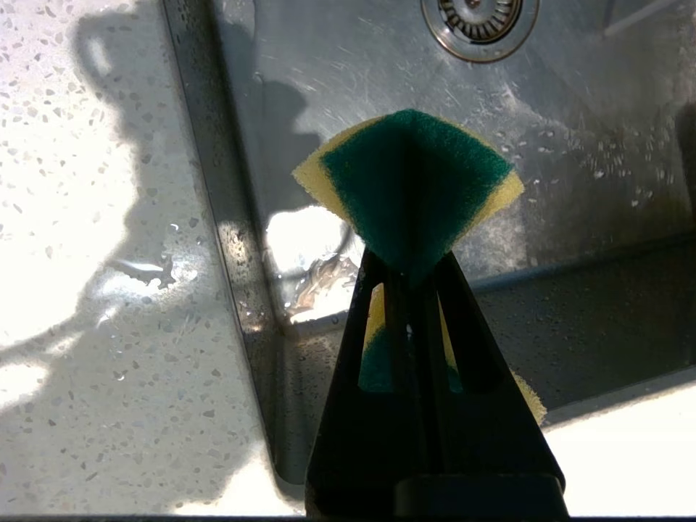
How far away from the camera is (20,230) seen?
0.184m

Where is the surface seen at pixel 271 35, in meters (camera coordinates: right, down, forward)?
(-0.064, -0.192, 0.404)

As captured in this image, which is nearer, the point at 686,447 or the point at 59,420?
the point at 59,420

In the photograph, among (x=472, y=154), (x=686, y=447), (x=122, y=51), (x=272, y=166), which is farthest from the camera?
(x=272, y=166)

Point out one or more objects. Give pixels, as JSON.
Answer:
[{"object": "folded yellow-green sponge", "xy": [407, 182]}]

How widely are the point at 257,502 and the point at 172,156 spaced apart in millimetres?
160

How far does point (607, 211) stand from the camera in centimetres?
48.2

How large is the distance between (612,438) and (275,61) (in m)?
0.374

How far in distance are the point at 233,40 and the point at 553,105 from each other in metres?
0.307

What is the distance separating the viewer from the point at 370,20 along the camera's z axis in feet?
1.378

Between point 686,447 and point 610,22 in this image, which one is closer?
point 686,447

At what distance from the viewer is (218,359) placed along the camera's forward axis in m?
0.207

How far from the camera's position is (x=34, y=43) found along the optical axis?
0.576 feet

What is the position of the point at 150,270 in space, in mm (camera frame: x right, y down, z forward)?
(-80, 4, 195)

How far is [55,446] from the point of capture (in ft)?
0.651

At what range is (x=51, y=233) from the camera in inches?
7.33

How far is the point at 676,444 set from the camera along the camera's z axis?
27.2 centimetres

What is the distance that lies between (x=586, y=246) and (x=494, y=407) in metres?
0.463
